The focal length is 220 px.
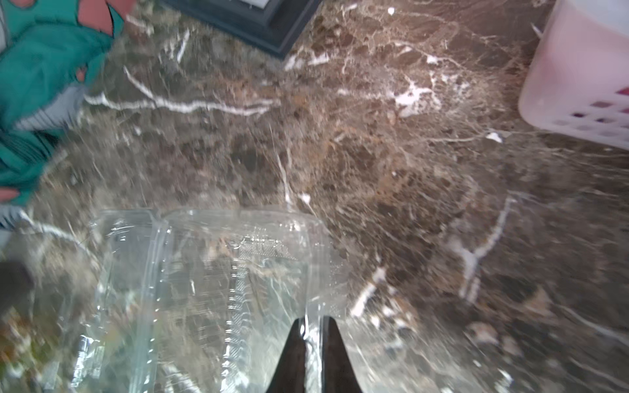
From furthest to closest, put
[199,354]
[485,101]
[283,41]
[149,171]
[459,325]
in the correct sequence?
[149,171], [283,41], [199,354], [485,101], [459,325]

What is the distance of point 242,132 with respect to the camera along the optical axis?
0.215 m

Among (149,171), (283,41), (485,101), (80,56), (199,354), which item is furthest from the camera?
(80,56)

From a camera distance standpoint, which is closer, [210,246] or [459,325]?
[459,325]

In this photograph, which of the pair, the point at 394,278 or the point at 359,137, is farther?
the point at 359,137

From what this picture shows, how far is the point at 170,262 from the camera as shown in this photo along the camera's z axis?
208 millimetres

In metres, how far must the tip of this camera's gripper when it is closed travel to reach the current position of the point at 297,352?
0.024

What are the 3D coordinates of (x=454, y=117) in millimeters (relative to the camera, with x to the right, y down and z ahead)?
(108, -60, 166)

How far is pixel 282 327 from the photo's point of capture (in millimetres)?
169

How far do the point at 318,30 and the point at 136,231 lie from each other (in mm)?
262

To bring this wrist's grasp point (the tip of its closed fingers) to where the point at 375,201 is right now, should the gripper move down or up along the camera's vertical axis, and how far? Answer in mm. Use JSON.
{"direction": "up", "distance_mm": 51}

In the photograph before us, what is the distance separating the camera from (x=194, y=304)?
193mm

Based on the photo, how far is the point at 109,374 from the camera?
0.664ft

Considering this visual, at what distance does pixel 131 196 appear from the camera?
238 mm

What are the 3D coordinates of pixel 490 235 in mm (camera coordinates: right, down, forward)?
(119, 20, 146)

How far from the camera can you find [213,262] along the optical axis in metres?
0.196

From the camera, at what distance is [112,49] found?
0.299m

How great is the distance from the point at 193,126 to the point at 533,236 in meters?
0.297

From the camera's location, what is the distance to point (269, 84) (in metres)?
0.217

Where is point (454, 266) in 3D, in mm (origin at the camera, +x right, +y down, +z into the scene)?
(96, 40, 148)

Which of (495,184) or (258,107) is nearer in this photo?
(495,184)

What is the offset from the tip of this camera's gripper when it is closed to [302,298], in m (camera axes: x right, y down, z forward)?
(-0.007, 0.018, 0.074)

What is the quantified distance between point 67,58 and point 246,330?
0.428 m

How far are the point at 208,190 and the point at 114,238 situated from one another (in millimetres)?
120

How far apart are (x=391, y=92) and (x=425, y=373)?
191 millimetres

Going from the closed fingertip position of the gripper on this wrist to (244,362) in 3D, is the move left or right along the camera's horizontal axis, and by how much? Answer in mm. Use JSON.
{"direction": "left", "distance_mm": 53}

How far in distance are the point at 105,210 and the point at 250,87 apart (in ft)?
0.671
